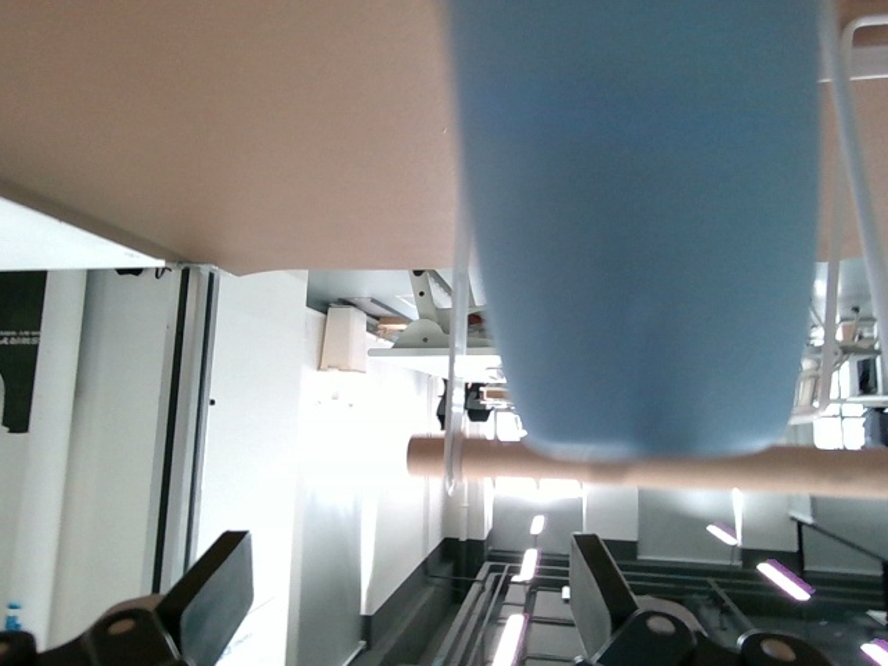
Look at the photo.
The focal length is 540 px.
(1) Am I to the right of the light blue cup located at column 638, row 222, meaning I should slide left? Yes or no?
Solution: No.
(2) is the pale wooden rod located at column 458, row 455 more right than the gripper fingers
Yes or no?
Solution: Yes.
